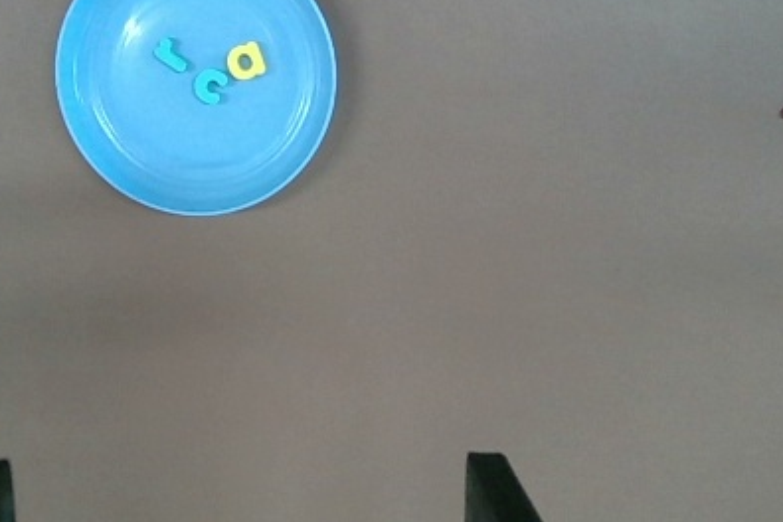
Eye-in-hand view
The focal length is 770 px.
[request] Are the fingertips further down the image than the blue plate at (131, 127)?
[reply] yes
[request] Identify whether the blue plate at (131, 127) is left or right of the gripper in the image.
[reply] left
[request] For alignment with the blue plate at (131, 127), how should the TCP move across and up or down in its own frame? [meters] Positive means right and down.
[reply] (-0.108, -0.069)
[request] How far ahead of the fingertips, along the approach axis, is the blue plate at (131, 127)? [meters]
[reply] 0.404
